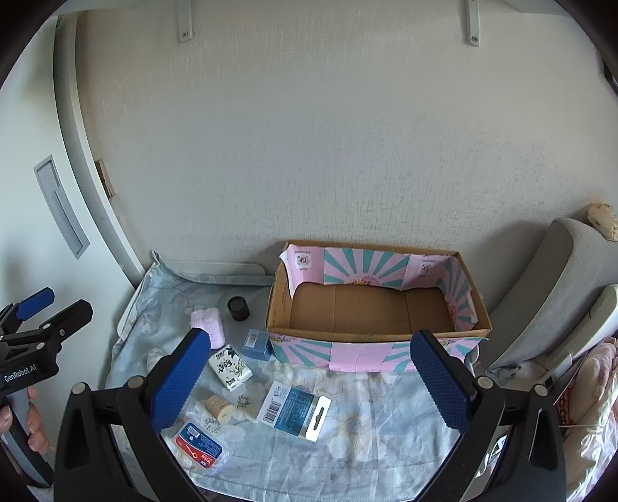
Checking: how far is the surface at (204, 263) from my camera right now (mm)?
474 millimetres
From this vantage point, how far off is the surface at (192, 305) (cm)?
41.6 centimetres
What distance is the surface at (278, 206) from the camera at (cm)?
38.8 centimetres
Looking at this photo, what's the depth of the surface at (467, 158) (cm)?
24.8 centimetres
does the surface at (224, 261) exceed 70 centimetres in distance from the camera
nope
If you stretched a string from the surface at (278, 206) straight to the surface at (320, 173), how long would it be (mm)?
95 millimetres
